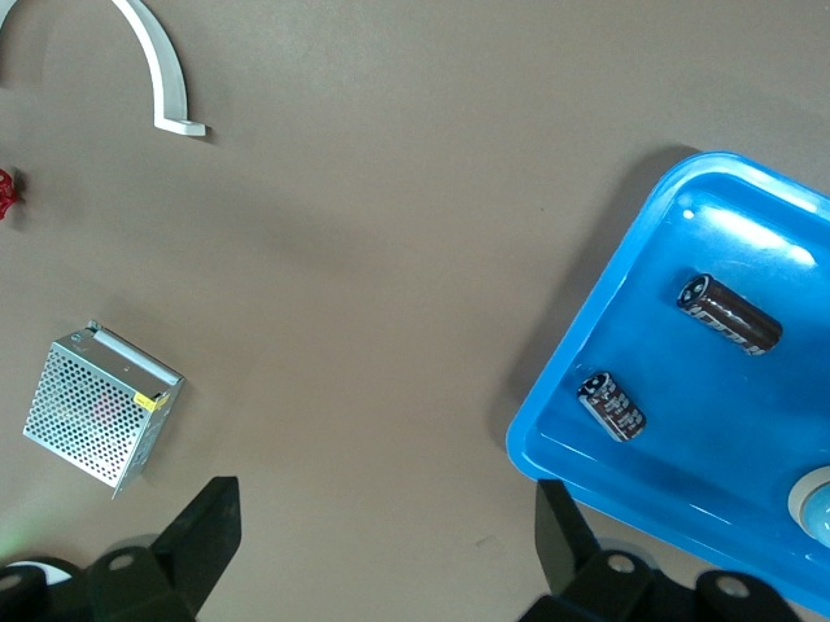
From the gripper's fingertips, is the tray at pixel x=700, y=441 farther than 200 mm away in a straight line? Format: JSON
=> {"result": true}
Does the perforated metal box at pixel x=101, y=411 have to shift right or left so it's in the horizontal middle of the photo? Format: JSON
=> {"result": "right"}
